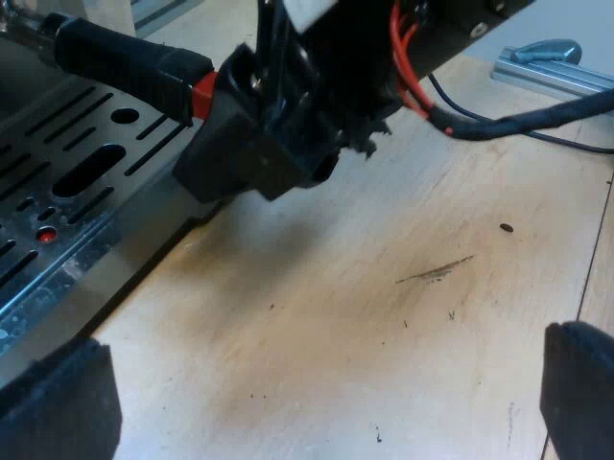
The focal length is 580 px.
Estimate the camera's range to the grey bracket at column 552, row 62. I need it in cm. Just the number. 56.6
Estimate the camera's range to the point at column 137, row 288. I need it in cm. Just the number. 37.1
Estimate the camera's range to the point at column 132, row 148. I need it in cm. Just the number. 37.9
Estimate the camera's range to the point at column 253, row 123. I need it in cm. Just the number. 21.4
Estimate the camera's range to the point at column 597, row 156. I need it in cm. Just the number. 51.1
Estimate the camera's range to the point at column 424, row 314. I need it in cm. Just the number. 37.5
